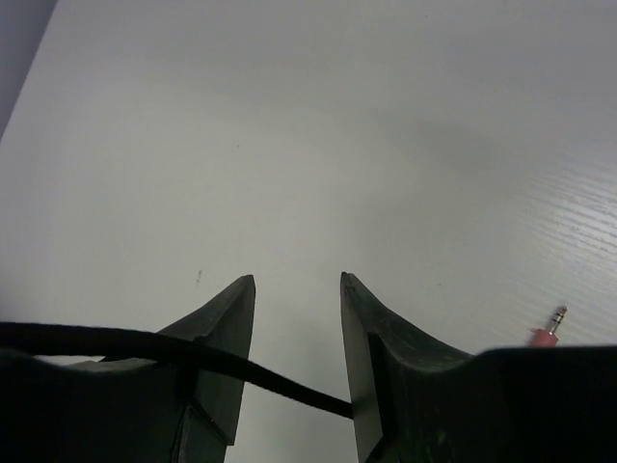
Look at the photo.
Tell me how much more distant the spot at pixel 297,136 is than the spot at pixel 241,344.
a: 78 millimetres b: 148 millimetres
b
